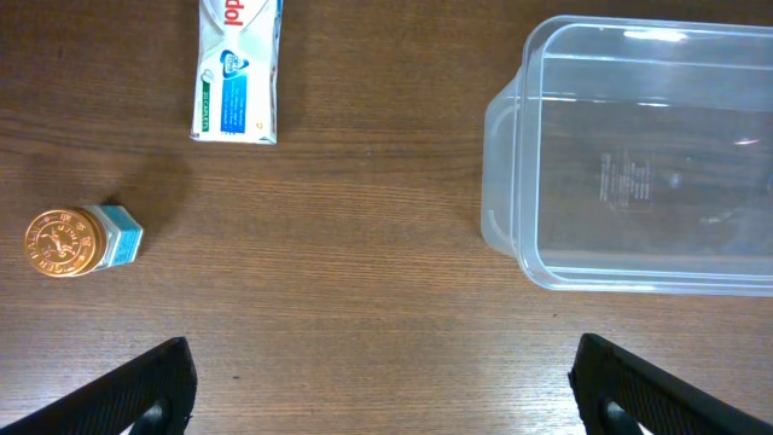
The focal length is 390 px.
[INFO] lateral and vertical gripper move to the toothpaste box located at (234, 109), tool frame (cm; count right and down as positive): (-9, -3)
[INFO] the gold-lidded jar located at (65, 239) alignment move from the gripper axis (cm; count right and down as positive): (-18, 3)
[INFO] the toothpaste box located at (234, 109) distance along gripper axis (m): 0.17
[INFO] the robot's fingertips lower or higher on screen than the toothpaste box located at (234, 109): lower
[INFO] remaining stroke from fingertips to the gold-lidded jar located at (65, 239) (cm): 12
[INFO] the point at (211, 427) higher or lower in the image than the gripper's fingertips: lower
